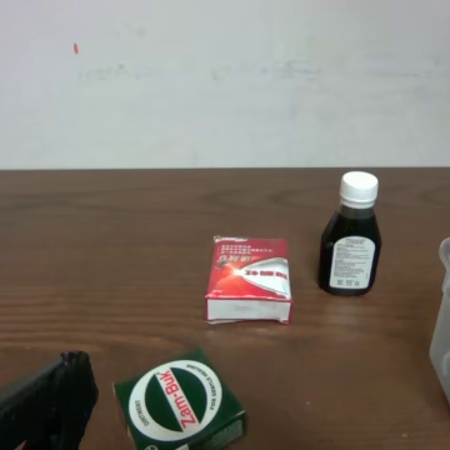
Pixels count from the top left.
Input: Would the white cap seen at (358, 181) survive a crop that discards everything to the left of the gripper? Format: JSON
Output: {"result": "yes"}
Input: If the robot kept only the left half of the image, would the small dark bottle seen at (350, 238) still be visible? Format: JSON
Output: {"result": "no"}
